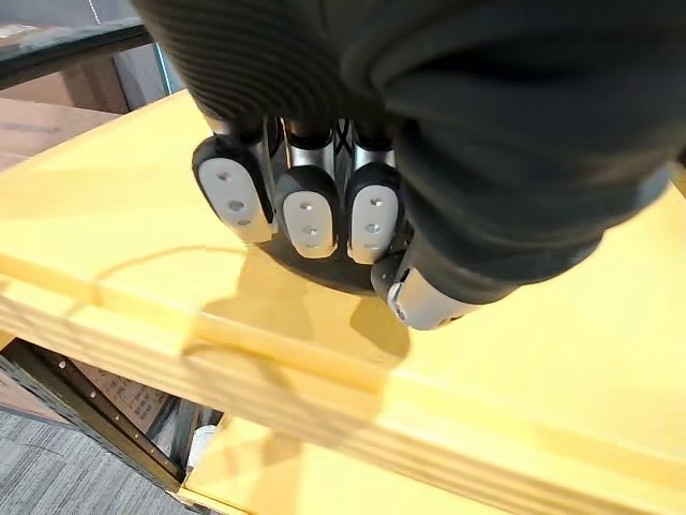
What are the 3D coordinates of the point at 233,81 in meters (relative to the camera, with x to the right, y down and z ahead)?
(-0.024, -0.039, 0.067)

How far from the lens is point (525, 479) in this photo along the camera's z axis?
4.14 inches

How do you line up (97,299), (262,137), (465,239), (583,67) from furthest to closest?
(97,299) > (262,137) > (465,239) > (583,67)

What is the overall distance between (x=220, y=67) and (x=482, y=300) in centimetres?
7.6

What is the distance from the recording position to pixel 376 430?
11.0cm

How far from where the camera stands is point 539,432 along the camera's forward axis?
108mm

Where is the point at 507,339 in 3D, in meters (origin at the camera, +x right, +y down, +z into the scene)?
(0.062, 0.028, 0.129)

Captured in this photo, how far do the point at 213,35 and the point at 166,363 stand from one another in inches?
4.29

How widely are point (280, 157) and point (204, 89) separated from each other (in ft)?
0.160

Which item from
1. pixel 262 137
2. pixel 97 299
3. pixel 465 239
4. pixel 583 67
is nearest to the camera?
pixel 583 67

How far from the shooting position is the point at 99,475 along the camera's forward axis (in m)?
0.660

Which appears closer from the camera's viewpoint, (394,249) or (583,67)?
(583,67)

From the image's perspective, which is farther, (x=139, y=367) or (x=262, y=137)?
(x=139, y=367)

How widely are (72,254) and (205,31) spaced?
12.2 cm

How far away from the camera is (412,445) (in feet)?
0.363

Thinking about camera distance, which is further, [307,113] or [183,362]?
[183,362]

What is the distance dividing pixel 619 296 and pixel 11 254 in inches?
10.42

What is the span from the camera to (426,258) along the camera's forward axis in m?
0.072

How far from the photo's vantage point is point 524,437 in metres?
0.108

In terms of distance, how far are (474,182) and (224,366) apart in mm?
101

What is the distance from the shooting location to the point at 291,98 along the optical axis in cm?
7.1

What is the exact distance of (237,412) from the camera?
129mm

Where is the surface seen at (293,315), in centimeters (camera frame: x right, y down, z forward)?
(-2.2, 1.8, 12.1)
